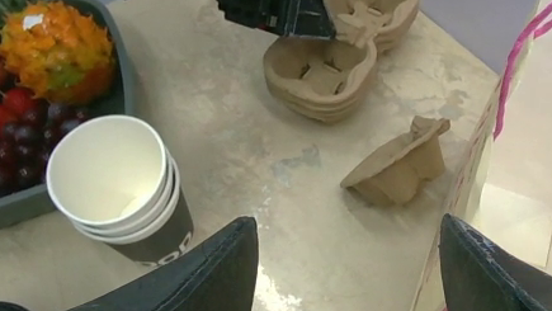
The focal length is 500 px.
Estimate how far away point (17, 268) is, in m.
0.466
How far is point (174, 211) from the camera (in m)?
0.403
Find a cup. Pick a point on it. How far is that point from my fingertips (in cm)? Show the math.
Where the fingertips would meet: at (347, 226), depth ≈ 14.9 cm
Cup: at (112, 172), depth ≈ 36.9 cm
Forward = object depth - fingertip depth = 36.9 - 14.9 = 22.0 cm
Right of the fingertips ≈ -17.7 cm
Down from the fingertips ≈ -1.4 cm
Distance = √(forward² + right² + down²) = √(22.0² + (-17.7)² + (-1.4)²) = 28.3 cm
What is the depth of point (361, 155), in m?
0.540
